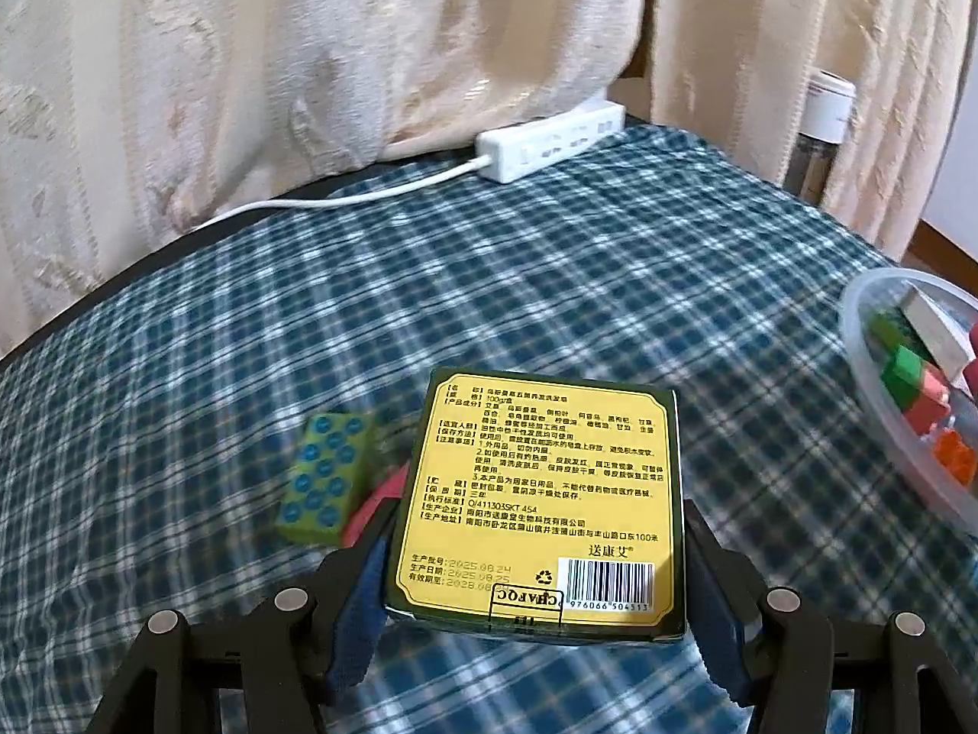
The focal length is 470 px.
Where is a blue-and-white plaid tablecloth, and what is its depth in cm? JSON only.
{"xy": [572, 262], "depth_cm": 30.6}
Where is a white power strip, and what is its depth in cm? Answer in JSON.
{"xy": [550, 140], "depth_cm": 39.7}
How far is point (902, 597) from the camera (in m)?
0.149
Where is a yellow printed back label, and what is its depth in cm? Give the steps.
Pixel: (546, 498)
Endpoints: (405, 492), (682, 523)
Size in pixels = √((682 − 405)² + (523 − 492)²) = 279 px
True size ≈ 6.3 cm
Distance from the camera = focal length × true size ÷ size in pixels = 470 × 6.3 ÷ 279 = 10.6 cm
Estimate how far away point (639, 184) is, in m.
0.393
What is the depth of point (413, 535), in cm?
9.6
